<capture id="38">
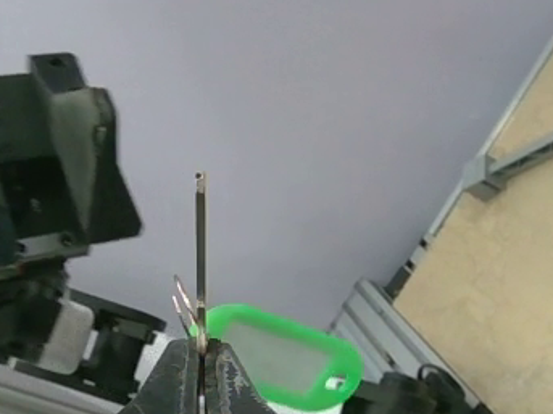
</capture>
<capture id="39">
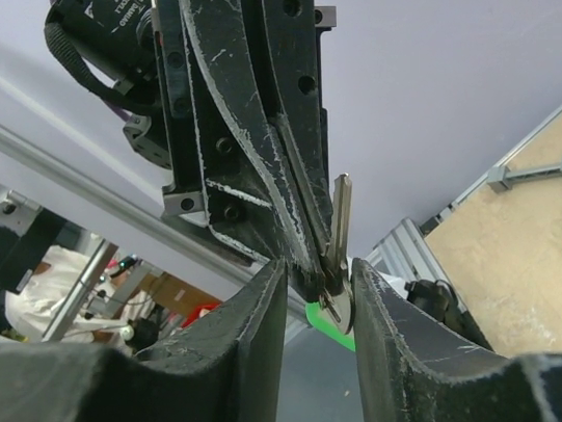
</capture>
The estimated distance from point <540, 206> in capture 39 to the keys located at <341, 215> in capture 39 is 65.3 centimeters.
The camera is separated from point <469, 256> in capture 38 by 75.4 centimeters.
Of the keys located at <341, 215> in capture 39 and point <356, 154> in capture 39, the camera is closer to the keys located at <341, 215> in capture 39.
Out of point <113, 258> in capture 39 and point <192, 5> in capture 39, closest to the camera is point <192, 5> in capture 39.
